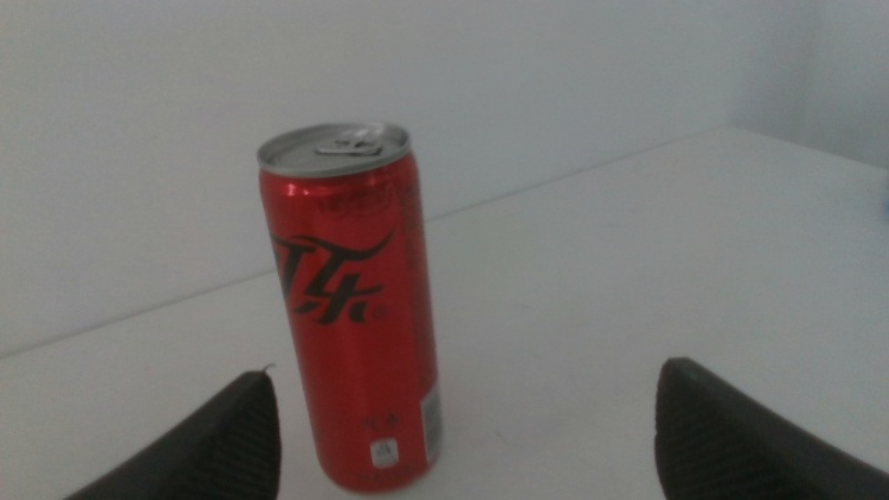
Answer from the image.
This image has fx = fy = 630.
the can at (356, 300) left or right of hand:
Left
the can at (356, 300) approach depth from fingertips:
0.095 m
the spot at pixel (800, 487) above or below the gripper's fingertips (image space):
Below
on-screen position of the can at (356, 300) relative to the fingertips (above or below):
Above
